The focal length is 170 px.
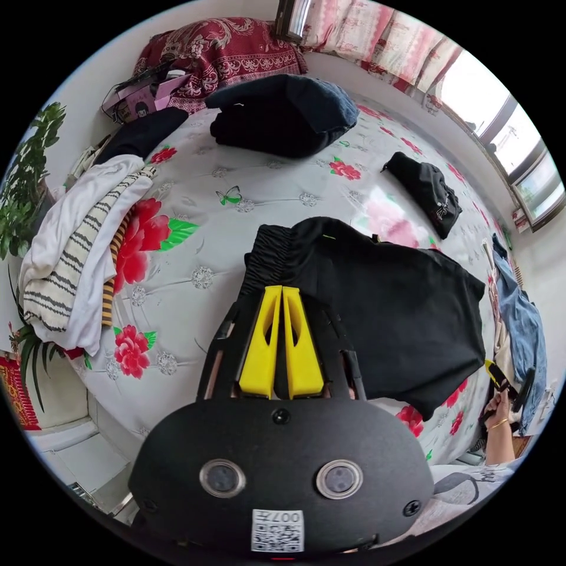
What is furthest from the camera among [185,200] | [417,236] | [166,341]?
[417,236]

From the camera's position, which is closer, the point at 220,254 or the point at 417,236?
the point at 220,254

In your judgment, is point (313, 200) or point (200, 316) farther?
point (313, 200)

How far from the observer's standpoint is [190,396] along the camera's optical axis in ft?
0.634

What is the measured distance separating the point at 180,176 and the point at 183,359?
1.284 ft

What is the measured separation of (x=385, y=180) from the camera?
0.383 meters

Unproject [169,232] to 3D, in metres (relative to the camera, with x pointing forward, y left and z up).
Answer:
(0.255, 0.214, 0.104)

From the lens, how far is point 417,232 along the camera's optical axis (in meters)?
0.341

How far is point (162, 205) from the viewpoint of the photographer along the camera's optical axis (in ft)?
0.876

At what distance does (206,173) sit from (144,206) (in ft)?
0.526

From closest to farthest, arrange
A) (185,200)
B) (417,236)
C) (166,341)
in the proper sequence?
(166,341), (185,200), (417,236)

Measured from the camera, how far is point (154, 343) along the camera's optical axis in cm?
20.7

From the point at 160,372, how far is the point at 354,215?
466mm

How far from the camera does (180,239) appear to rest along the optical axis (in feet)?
0.834

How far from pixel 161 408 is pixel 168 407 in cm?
1.5

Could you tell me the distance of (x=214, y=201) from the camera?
0.283m

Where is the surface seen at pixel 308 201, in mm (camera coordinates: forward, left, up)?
(310, -49, 176)

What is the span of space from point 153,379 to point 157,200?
0.353m

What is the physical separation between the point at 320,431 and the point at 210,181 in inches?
16.36

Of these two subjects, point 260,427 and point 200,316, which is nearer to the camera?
point 260,427

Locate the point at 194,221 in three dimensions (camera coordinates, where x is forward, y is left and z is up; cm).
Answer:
(26.6, 16.7, 12.3)

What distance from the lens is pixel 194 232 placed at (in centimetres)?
26.1

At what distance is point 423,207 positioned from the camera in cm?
36.1
